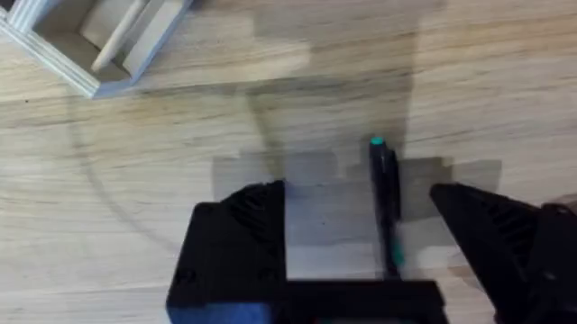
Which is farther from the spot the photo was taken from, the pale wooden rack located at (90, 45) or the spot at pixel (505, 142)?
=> The spot at pixel (505, 142) is deeper.
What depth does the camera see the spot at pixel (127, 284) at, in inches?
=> 9.2 in.
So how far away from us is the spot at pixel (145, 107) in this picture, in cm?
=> I'd estimate 19.1 cm.
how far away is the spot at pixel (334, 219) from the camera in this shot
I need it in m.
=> I'd say 0.216 m.
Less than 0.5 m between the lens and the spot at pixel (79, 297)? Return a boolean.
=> true
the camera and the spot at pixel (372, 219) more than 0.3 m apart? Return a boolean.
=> false
